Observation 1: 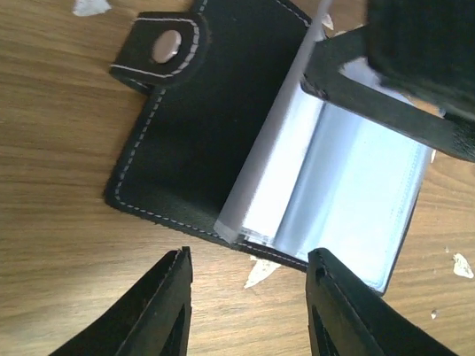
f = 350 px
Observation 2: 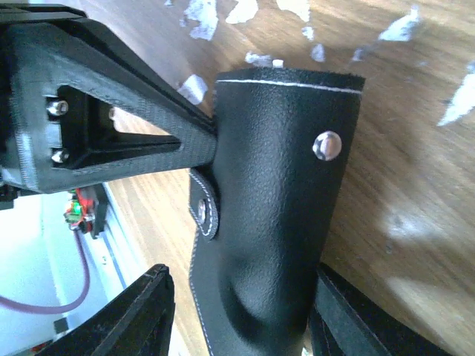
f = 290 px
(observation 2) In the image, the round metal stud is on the right.
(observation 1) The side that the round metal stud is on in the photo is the left.
